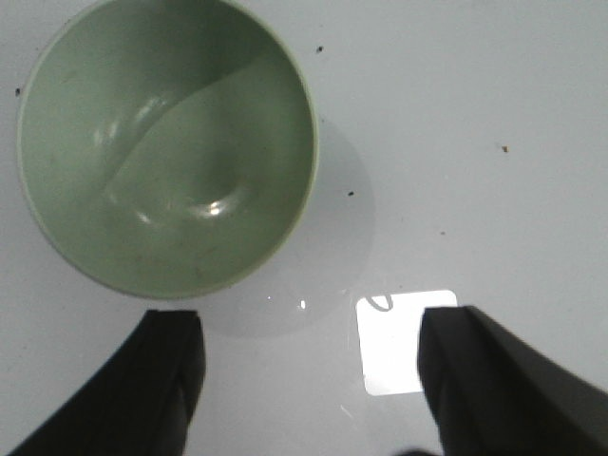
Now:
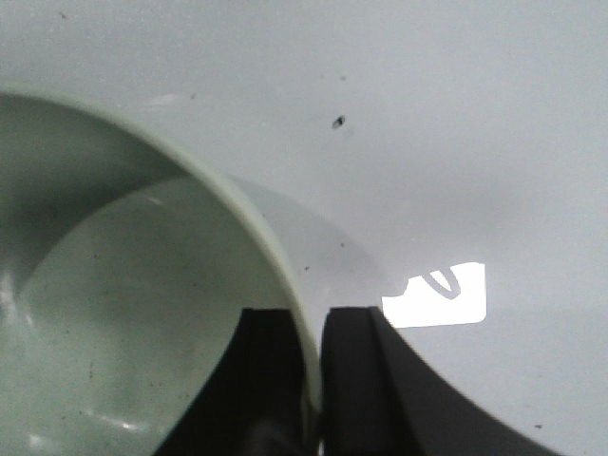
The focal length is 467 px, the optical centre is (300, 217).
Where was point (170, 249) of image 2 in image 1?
[219, 131]
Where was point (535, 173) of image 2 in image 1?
[427, 87]
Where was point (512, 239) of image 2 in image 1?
[418, 126]
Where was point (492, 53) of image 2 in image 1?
[399, 22]
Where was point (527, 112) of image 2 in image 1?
[420, 53]
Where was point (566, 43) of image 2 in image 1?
[437, 17]
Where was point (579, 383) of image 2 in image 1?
[466, 215]
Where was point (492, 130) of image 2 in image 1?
[402, 63]
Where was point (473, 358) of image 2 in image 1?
[401, 201]
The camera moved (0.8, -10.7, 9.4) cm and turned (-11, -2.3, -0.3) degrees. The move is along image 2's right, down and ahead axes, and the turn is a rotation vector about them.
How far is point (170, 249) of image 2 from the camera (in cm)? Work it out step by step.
Same point in image 1: (219, 131)
Lens distortion: small
With the camera's turn undone = (219, 131) rotated by (11, 2.3, 0.3) degrees = (235, 34)
Shift in y = 34 - 249 = -215 px
Pixels from centre = 34 - 217 = -183 px
Depth = (focal length · move down - pixels from centre · move ahead) / shift = (467 · (-10.7) - (-183) · 9.4) / (-215) = (-4996.9 - (-1720.2)) / (-215) = -3276.7 / (-215) = 15.2 cm
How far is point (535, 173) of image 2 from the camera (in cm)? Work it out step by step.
Same point in image 1: (427, 87)
Lens distortion: small
With the camera's turn undone = (427, 87) rotated by (11, 2.3, 0.3) degrees = (459, -18)
Shift in y = -18 - 173 = -191 px
Pixels from centre = -18 - 217 = -235 px
Depth = (focal length · move down - pixels from centre · move ahead) / shift = (467 · (-10.7) - (-235) · 9.4) / (-191) = (-4996.9 - (-2209)) / (-191) = -2787.9 / (-191) = 14.6 cm
